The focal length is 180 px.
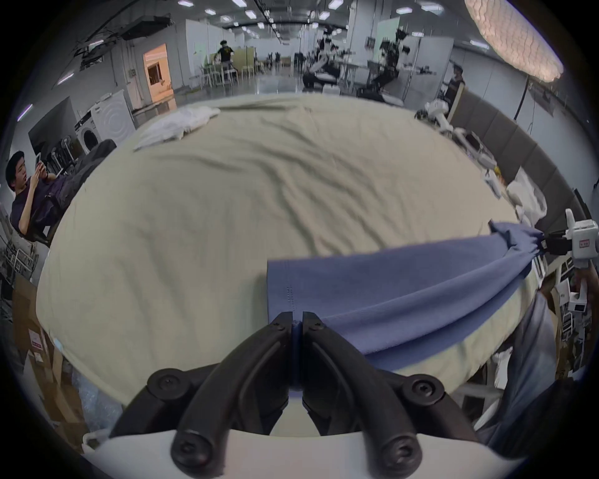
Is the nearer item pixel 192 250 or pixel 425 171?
pixel 192 250

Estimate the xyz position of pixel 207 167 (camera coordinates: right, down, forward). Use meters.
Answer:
(-0.178, -0.140, 0.291)

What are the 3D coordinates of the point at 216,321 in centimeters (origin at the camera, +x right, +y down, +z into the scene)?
(-8.6, 8.3, 15.6)

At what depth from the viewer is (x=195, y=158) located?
312 mm

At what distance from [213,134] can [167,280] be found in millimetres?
396

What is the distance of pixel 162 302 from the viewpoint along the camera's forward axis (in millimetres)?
157

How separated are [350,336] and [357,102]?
3.165 feet

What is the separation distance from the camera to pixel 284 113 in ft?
1.551

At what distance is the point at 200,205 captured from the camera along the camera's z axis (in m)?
0.238

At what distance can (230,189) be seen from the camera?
25.8 cm

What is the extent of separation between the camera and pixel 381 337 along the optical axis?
0.112 metres

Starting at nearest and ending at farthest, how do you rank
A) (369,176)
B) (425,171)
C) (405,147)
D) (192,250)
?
1. (192,250)
2. (369,176)
3. (425,171)
4. (405,147)

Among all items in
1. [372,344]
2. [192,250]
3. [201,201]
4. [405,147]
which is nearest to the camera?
[372,344]

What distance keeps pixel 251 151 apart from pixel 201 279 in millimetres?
271

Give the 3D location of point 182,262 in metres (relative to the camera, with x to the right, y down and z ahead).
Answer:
(-0.145, 0.027, 0.187)

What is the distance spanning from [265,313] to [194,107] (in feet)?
3.172

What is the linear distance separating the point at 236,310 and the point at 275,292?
0.179ft

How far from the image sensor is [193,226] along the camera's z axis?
0.217m

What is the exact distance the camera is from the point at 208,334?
14.7 centimetres

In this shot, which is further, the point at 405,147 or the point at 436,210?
the point at 405,147

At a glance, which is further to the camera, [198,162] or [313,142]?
[313,142]

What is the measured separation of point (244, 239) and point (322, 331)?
6.25 inches

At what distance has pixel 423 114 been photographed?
0.649 metres
